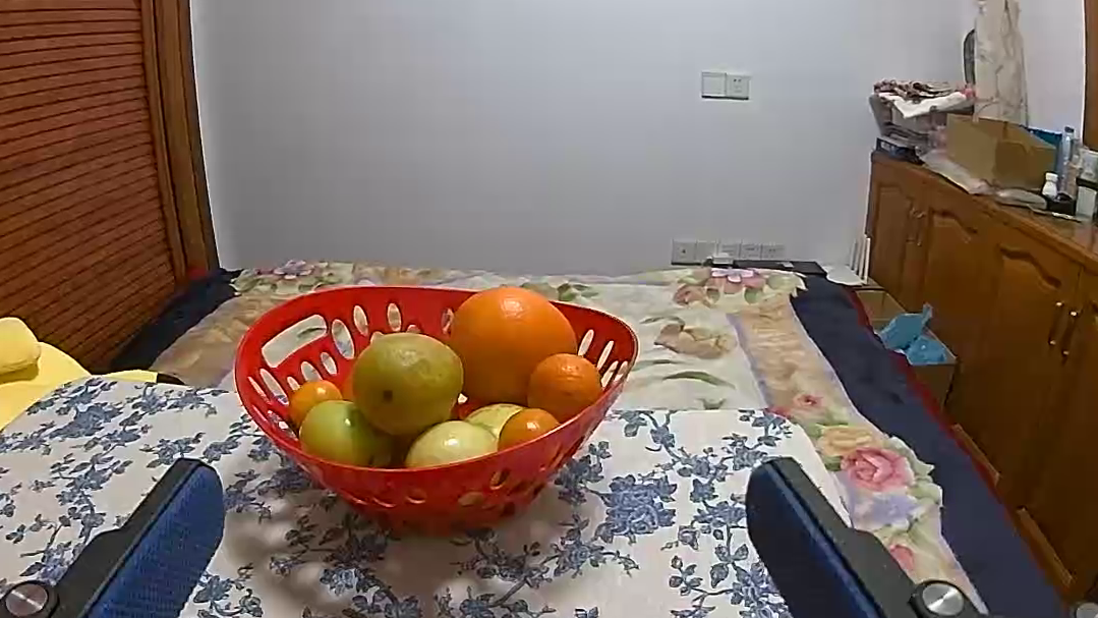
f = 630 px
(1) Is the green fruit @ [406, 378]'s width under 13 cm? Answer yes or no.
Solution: yes
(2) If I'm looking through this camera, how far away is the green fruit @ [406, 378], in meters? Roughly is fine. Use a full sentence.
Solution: The distance from the camera to the green fruit @ [406, 378] is 0.32 m.
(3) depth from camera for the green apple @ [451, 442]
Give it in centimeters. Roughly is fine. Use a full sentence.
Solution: Relative to the camera, the green apple @ [451, 442] sits at a depth of 32 cm.
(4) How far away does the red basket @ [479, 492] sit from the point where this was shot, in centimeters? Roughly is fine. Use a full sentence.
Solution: The range from the camera to the red basket @ [479, 492] is 30 cm.
